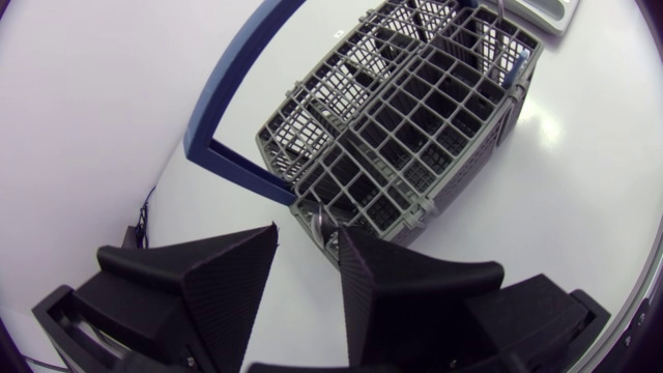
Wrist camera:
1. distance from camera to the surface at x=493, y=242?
18 cm.
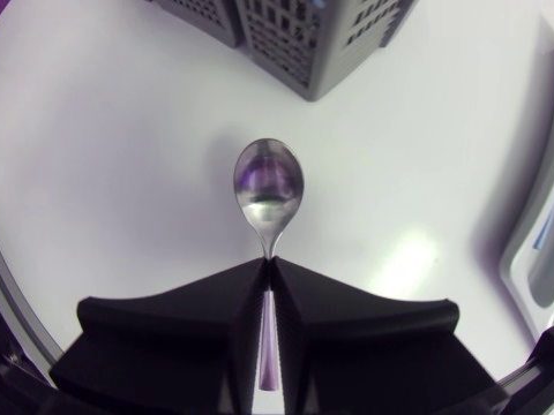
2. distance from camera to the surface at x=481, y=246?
14 cm.
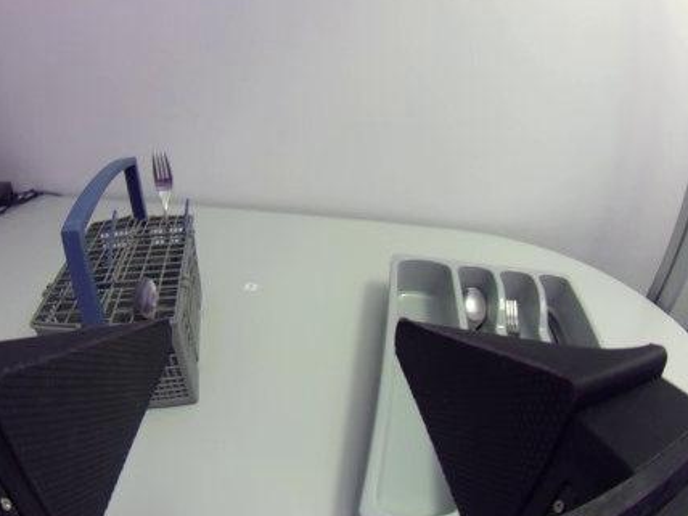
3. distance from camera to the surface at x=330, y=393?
37 cm.
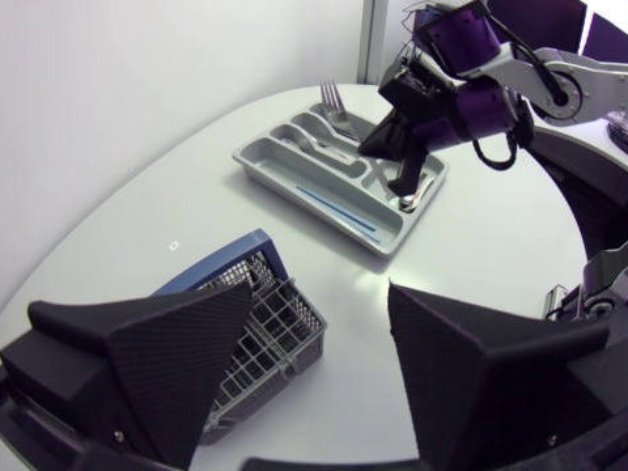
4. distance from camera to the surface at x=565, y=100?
16 cm.
